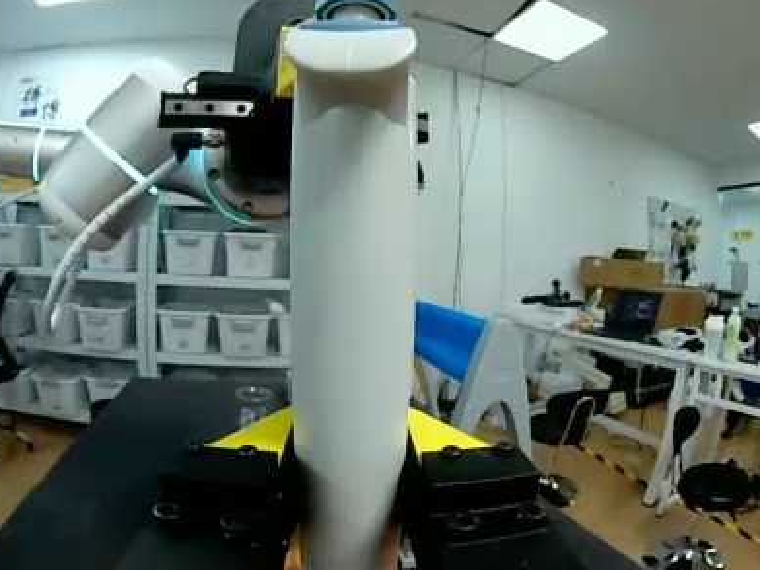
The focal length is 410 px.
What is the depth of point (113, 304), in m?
2.038
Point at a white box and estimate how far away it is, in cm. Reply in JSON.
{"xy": [251, 249], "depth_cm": 209.8}
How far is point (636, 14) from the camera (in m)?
1.701
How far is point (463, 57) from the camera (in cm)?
275.0
